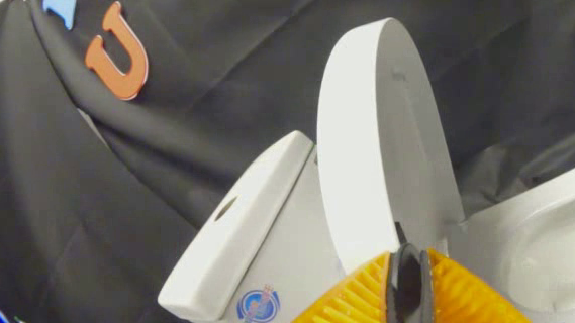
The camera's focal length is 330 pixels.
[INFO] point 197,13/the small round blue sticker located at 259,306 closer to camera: the small round blue sticker located at 259,306
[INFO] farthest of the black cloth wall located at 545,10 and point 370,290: the black cloth wall located at 545,10
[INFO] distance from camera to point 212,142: 112.0cm
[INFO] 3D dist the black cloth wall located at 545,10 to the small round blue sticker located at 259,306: 98.9cm
